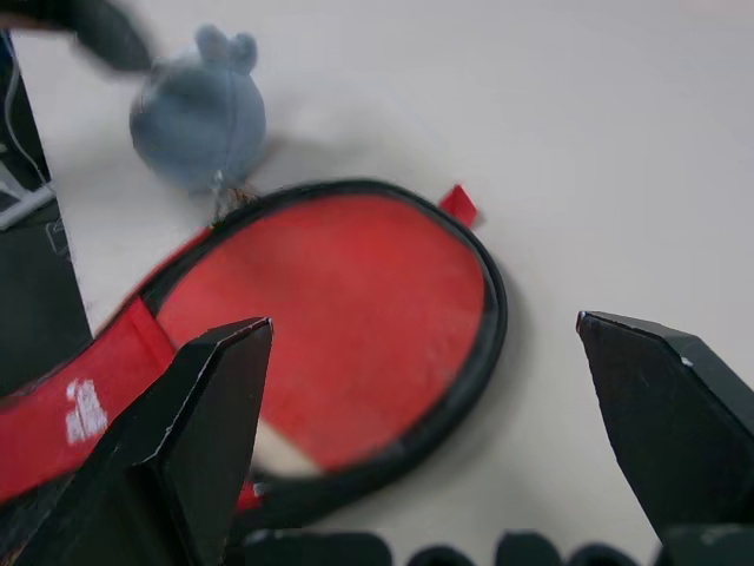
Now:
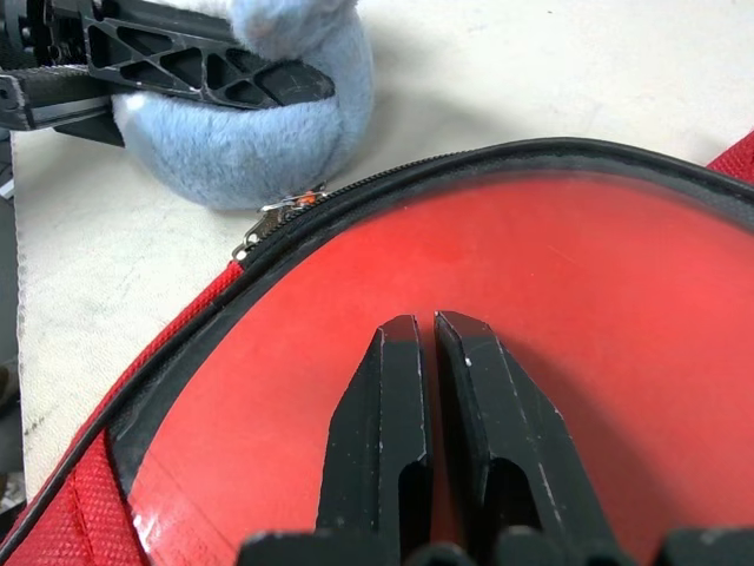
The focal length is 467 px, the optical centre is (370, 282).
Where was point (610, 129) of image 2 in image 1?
[410, 179]
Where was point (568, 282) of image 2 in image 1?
[358, 243]
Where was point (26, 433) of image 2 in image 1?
[85, 307]
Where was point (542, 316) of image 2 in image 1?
[344, 256]
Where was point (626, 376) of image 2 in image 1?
[372, 279]
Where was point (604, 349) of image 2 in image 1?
[366, 269]
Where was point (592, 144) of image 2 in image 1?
[383, 185]
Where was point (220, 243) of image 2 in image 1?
[195, 222]
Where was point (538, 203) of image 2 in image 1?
[354, 210]
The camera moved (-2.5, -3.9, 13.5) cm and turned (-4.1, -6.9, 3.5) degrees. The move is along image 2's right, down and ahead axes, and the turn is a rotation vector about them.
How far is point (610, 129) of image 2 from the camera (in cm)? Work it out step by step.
In image 1: (410, 179)
Lens distortion: small
Corrected for the turn = (410, 179) rotated by (4.1, 6.9, -3.5) degrees = (461, 137)
Parallax in x = 461 - 610 = -149 px
Pixels from centre = 461 - 370 = 91 px
Depth = (focal length * move right - pixels from centre * move ahead) / parallax = (467 * (-2.5) - 91 * 13.5) / (-149) = (-1167.5 - 1228.5) / (-149) = -2396 / (-149) = 16.1 cm
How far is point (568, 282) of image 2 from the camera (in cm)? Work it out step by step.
In image 1: (358, 243)
Lens distortion: small
Corrected for the turn = (358, 243) rotated by (4.1, 6.9, -3.5) degrees = (411, 208)
Parallax in x = 411 - 568 = -157 px
Pixels from centre = 411 - 370 = 41 px
Depth = (focal length * move right - pixels from centre * move ahead) / parallax = (467 * (-2.5) - 41 * 13.5) / (-157) = (-1167.5 - 553.5) / (-157) = -1721 / (-157) = 11.0 cm
